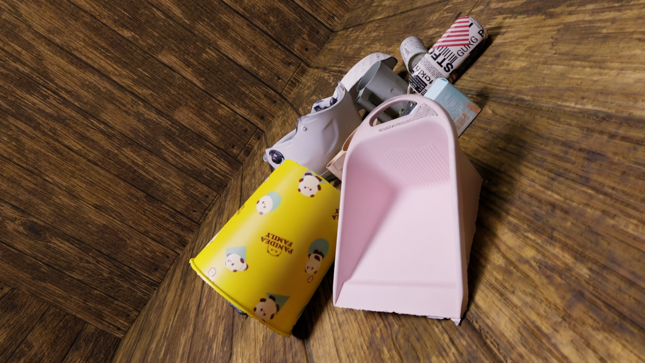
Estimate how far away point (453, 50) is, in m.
0.838
